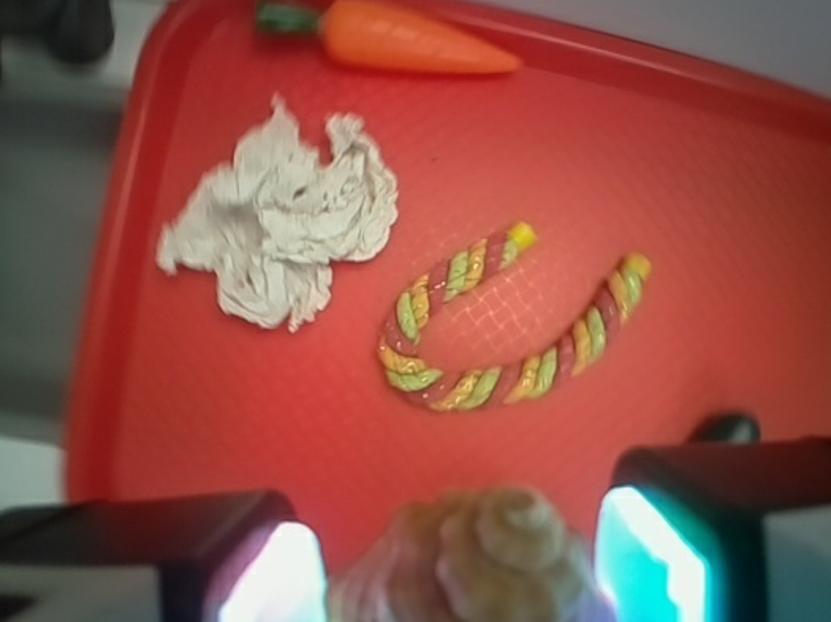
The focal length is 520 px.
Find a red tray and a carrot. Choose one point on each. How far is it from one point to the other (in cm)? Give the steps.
Red tray: pixel (739, 200), depth ~ 26.2 cm
Carrot: pixel (396, 32), depth ~ 23.0 cm
Gap across the image ~ 18.5 cm
Depth gap = 26.2 - 23.0 = 3.2 cm
Straight-line distance = sqrt(gap across the image**2 + depth gap**2) = sqrt(18.5**2 + 3.2**2) = 18.8 cm
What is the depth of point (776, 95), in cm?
25.5
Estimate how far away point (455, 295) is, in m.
0.242
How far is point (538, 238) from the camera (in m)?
0.250
